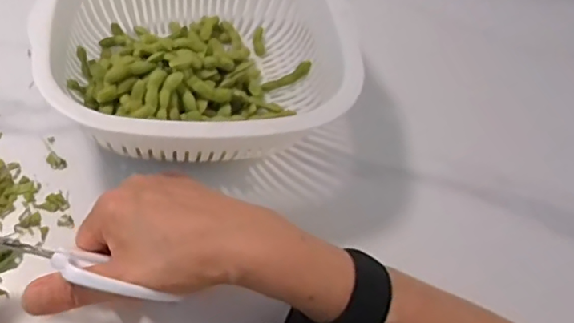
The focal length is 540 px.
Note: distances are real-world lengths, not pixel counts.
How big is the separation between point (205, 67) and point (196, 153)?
0.332 feet

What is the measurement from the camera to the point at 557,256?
1.521 ft

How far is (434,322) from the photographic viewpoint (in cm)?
32.6

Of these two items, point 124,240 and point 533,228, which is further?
point 533,228

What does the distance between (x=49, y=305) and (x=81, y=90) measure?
0.189 m

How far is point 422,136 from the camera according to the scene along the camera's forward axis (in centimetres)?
51.3

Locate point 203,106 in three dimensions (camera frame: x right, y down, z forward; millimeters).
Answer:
(-68, -43, 427)

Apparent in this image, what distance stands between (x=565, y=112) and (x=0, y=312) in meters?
0.589

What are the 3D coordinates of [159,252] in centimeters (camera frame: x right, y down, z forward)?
(-7.2, 5.0, 30.2)

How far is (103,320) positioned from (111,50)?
24.5 cm

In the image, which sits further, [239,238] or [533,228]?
[533,228]

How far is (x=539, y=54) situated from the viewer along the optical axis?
63.0 centimetres

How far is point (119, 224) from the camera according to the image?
31.1 centimetres

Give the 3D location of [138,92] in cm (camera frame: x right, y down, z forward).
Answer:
(-11.4, -5.2, 39.8)

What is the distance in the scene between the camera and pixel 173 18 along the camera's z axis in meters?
0.523

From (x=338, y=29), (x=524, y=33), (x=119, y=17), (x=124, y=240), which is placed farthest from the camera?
(x=524, y=33)

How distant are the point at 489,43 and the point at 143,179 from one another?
0.436 m

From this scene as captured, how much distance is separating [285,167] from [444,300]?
165 mm

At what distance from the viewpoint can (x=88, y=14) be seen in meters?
0.472

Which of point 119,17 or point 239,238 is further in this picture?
point 119,17

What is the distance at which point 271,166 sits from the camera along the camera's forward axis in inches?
17.90

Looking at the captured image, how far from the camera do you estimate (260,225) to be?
1.037ft

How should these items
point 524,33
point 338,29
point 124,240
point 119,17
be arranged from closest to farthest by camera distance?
point 124,240
point 338,29
point 119,17
point 524,33
